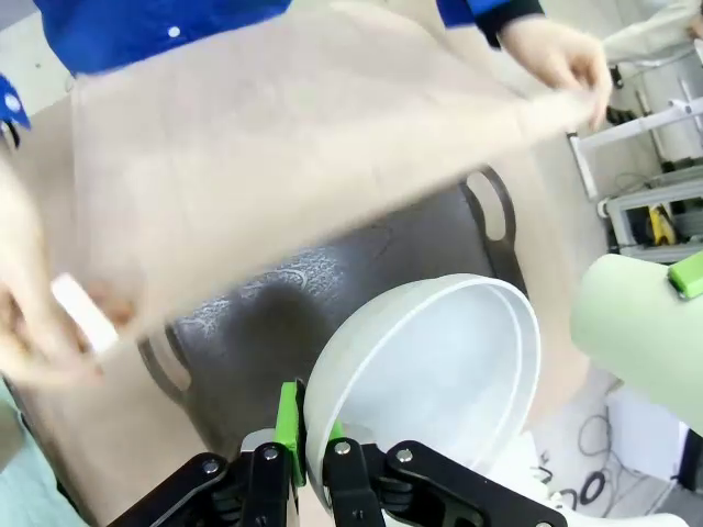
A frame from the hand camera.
The range from the camera to the bowl @ (427, 379) is 16.3cm.
As the crow flies, the bowl @ (427, 379) to point (194, 486) is 10.6cm.
Seen from the camera, point (614, 500) lies at a depth of 176.1cm.
Point (614, 500) and point (480, 310) sit about 268.4cm from each other.
From the viewpoint of this photo, point (194, 486) is 8.8cm away.
When point (480, 310) and point (240, 340) are compared by distance to the camera, the closer is point (480, 310).
The 3D distance between point (600, 161) and point (261, 300) comes to 198.4cm.
